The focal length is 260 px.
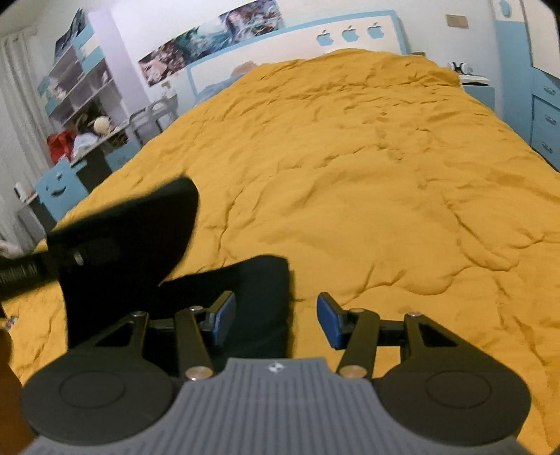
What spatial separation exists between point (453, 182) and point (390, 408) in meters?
0.39

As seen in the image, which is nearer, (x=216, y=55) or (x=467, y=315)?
(x=467, y=315)

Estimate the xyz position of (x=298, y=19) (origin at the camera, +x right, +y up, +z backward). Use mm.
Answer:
(139, 1391, -1256)

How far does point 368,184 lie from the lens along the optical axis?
38.6cm

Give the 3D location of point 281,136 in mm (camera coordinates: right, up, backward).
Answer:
(13, 288, -719)

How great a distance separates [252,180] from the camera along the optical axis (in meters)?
0.54

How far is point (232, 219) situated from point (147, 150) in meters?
0.80

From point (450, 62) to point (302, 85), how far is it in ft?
3.77

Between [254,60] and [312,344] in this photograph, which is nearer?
[312,344]

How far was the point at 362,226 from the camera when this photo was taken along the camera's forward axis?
0.32 meters

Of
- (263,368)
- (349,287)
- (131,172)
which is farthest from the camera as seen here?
(131,172)

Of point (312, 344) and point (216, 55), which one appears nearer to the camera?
point (312, 344)

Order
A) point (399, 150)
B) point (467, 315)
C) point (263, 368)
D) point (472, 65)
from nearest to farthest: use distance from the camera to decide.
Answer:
point (263, 368)
point (467, 315)
point (399, 150)
point (472, 65)

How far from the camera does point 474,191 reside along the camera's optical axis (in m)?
0.30

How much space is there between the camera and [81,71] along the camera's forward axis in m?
1.44

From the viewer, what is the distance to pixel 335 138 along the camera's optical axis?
58.1 cm

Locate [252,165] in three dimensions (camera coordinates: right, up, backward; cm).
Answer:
(-5.8, 17.0, -61.1)

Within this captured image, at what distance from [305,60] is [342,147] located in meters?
0.99

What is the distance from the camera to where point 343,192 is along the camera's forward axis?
0.39 m

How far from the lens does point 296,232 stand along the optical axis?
0.36 metres

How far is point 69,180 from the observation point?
1456 mm

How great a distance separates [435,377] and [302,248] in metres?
0.28

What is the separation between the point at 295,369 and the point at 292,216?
1.104ft
